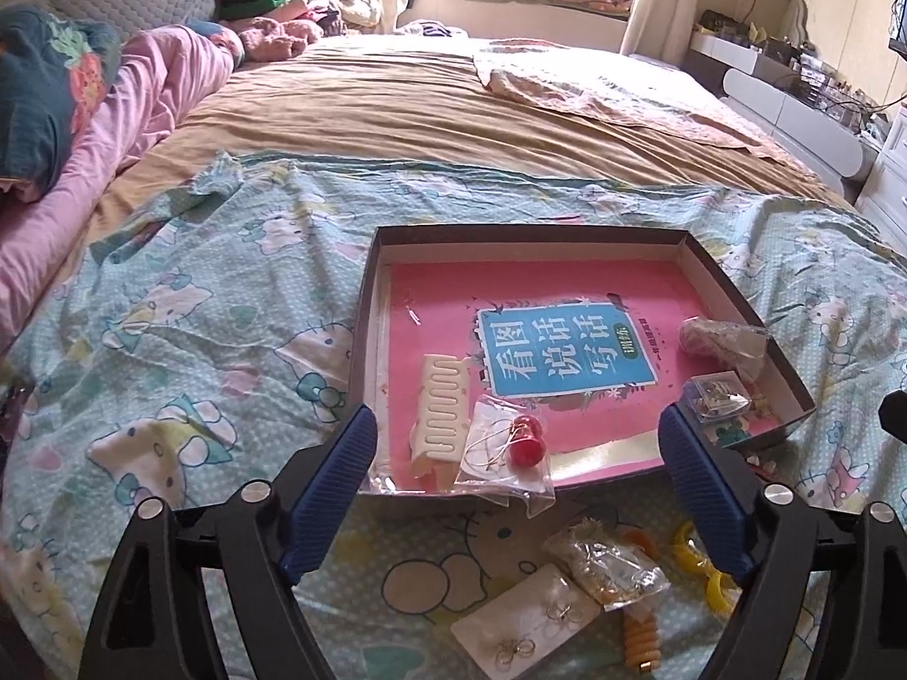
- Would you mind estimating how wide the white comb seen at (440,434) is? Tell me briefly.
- Edge to edge, the white comb seen at (440,434) spans 1.0 inches.
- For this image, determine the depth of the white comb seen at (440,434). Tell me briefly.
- The camera is separated from the white comb seen at (440,434) by 7.6 inches.
